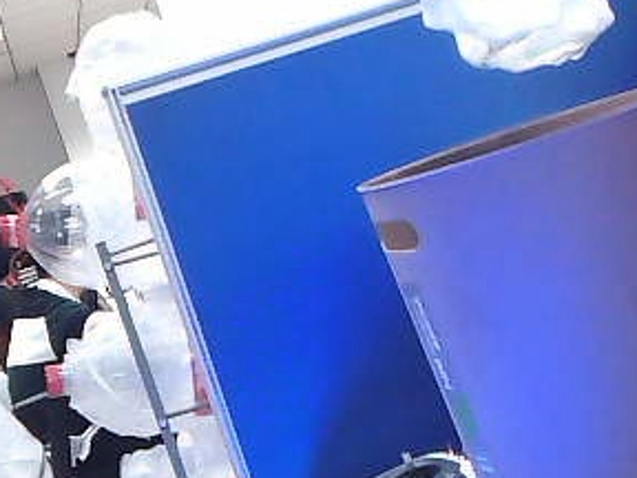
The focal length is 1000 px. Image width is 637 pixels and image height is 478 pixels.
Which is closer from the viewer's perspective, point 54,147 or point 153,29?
point 153,29

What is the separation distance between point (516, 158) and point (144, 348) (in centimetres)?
141.6

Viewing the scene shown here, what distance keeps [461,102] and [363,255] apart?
17.0cm

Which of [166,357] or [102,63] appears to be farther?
[102,63]

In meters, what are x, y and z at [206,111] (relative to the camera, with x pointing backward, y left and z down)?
(-0.868, 0.097, -0.110)

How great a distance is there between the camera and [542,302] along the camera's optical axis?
51.4 cm

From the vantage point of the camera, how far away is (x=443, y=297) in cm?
54.3

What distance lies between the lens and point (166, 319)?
183.3cm

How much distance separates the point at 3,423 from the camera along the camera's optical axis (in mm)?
2621

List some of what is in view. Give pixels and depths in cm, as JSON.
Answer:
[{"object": "can", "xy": [589, 350], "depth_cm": 51.6}, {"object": "paper ball", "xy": [518, 18], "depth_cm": 54.1}]

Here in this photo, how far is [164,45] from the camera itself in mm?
2106

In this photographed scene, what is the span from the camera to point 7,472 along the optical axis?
2.614 meters

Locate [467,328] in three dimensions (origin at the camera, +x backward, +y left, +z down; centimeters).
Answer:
(-53.9, -7.9, 4.8)

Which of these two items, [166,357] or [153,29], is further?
[153,29]

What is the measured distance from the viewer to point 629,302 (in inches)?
20.08

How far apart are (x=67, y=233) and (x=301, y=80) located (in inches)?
41.08

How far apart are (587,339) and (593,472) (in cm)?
7.3

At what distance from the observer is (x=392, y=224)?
55.7 centimetres
